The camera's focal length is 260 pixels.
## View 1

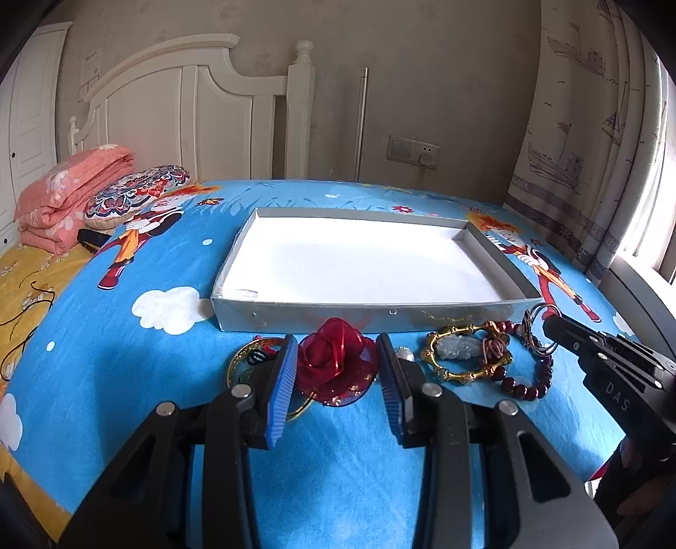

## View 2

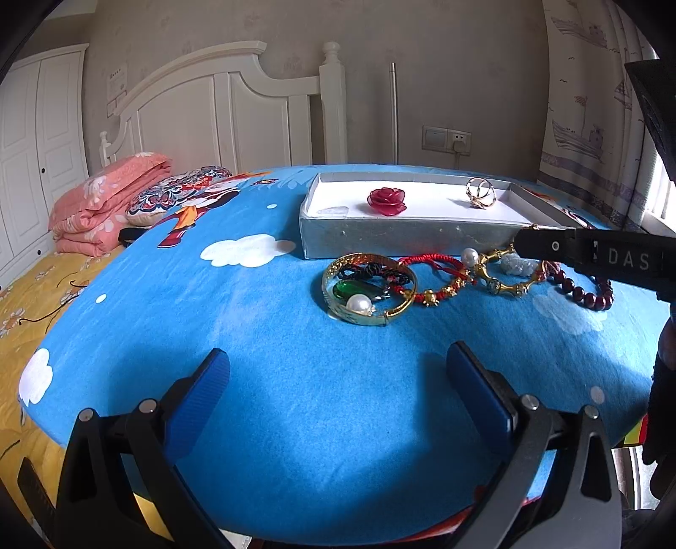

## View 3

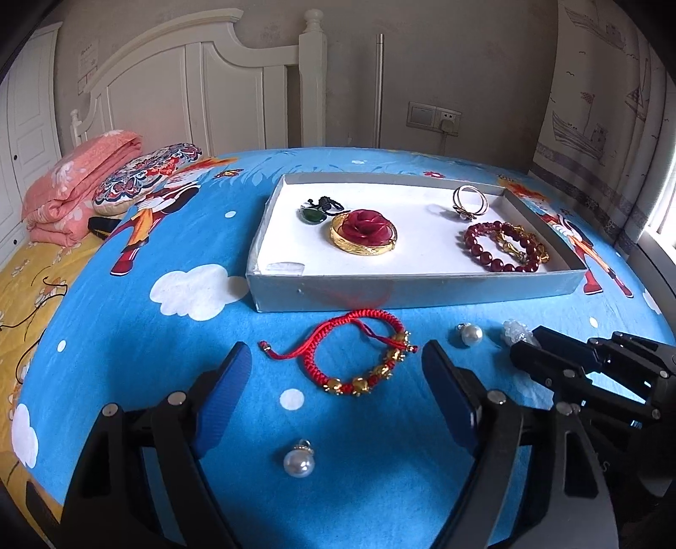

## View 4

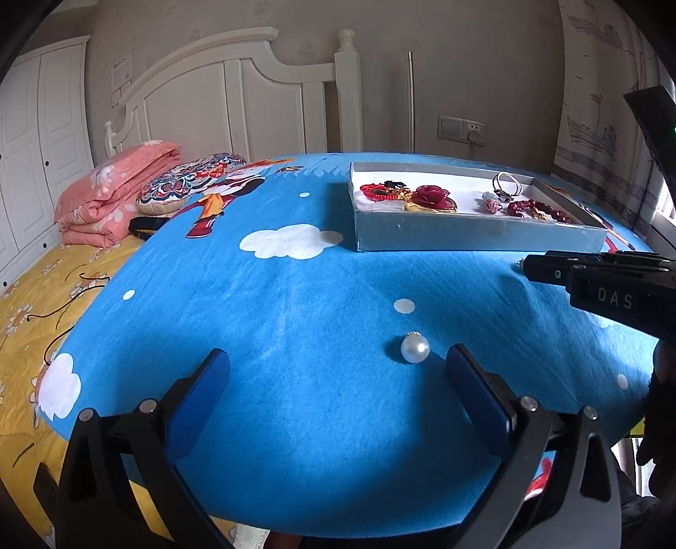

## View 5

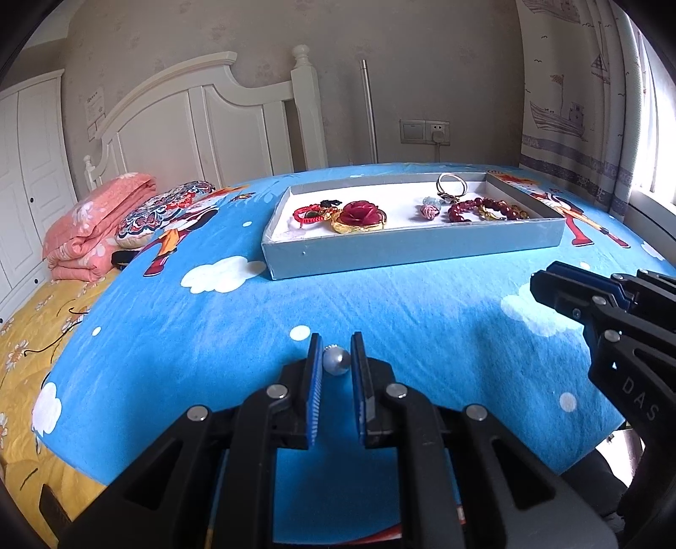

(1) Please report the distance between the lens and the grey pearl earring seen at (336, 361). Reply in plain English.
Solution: The grey pearl earring seen at (336, 361) lies at roughly 11.5 cm from the camera.
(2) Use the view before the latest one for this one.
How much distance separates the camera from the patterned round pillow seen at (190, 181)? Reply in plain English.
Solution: The camera is separated from the patterned round pillow seen at (190, 181) by 57.3 cm.
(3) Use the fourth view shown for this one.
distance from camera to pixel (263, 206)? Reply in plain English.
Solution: The range from the camera to pixel (263, 206) is 28.8 cm.
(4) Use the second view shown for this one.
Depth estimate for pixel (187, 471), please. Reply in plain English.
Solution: Pixel (187, 471) is at a depth of 6.9 cm.
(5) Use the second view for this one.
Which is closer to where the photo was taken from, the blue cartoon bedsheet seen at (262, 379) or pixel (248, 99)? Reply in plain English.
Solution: For the blue cartoon bedsheet seen at (262, 379) versus pixel (248, 99), closer to the camera is the blue cartoon bedsheet seen at (262, 379).
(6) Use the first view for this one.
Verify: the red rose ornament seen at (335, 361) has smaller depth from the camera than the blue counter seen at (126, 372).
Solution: Yes.
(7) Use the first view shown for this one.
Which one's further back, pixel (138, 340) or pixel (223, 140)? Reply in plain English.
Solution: Ranking pixel (138, 340) and pixel (223, 140) by depth, the farther comes out as pixel (223, 140).
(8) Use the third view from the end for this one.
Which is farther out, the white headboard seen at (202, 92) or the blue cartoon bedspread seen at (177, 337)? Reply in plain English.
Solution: When the white headboard seen at (202, 92) and the blue cartoon bedspread seen at (177, 337) are compared by camera distance, the farther is the white headboard.
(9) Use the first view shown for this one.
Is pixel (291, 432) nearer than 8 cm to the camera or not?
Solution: No.
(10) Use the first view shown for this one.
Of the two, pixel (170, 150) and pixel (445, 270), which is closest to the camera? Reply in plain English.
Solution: Comparing how far pixel (170, 150) and pixel (445, 270) are from the camera, the nearer is pixel (445, 270).
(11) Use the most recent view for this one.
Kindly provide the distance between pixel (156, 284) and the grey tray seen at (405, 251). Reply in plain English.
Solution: The distance from pixel (156, 284) to the grey tray seen at (405, 251) is 24.5 cm.
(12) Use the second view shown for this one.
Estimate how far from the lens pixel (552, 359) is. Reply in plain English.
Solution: The distance from the camera to pixel (552, 359) is 10.2 cm.
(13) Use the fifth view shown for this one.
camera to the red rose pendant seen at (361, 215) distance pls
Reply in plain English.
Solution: The range from the camera to the red rose pendant seen at (361, 215) is 24.8 cm.
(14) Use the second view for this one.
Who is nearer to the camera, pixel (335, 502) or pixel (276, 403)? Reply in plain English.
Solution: Of pixel (335, 502) and pixel (276, 403), the lower depth value goes to pixel (335, 502).
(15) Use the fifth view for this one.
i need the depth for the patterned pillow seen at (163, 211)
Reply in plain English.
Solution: The camera is separated from the patterned pillow seen at (163, 211) by 58.3 cm.
